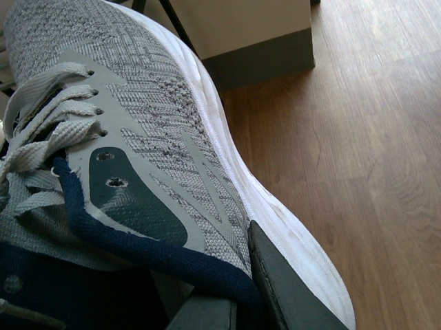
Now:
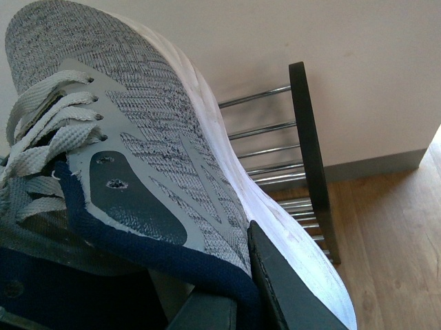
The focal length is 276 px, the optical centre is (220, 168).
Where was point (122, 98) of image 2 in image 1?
moved
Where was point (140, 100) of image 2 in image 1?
moved
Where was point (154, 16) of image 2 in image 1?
out of view
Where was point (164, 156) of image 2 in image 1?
moved
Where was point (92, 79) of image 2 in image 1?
moved
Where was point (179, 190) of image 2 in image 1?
moved
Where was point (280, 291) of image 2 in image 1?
on the gripper
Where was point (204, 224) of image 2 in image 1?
moved
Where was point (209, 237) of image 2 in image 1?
moved
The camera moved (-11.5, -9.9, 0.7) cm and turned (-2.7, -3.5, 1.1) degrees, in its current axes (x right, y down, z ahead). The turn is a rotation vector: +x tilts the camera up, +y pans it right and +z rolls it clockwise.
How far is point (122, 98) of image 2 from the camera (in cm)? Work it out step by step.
Same point in image 1: it moved, so can't triangulate
Depth ≈ 10.5 cm
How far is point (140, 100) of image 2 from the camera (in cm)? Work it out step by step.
Same point in image 1: it moved, so can't triangulate
Depth ≈ 10.7 cm
